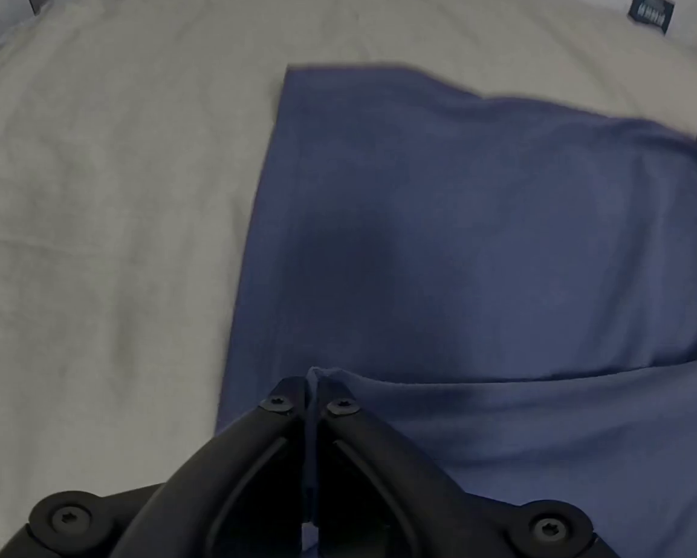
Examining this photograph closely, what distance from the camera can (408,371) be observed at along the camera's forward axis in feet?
0.444

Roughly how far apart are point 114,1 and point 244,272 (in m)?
0.647

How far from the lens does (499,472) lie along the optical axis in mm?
121

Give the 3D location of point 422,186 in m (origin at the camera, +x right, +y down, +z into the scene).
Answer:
(0.039, -0.047, 0.173)

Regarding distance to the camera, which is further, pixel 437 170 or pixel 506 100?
pixel 506 100

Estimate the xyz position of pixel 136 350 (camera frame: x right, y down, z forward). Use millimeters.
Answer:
(-89, 33, 128)

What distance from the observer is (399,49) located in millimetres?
251

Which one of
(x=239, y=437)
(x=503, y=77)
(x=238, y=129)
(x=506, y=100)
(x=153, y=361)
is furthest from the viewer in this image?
(x=503, y=77)

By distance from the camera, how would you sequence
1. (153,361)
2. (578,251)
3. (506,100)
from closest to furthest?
1. (153,361)
2. (578,251)
3. (506,100)

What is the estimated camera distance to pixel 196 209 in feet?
0.532

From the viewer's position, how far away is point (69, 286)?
0.137 m

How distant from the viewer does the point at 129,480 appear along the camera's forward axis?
10.3cm

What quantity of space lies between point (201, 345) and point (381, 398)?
75 mm

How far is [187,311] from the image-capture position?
13.8cm

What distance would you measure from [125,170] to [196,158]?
4.9cm

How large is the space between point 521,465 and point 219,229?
0.569 ft

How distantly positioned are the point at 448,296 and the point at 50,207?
23.5 centimetres

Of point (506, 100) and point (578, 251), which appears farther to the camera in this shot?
point (506, 100)

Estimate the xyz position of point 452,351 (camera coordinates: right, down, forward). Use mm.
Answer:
(43, 31, 140)

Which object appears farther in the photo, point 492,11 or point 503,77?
point 492,11

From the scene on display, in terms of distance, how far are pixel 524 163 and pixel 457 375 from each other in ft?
0.442

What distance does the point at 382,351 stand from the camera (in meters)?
0.138

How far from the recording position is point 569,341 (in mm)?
143
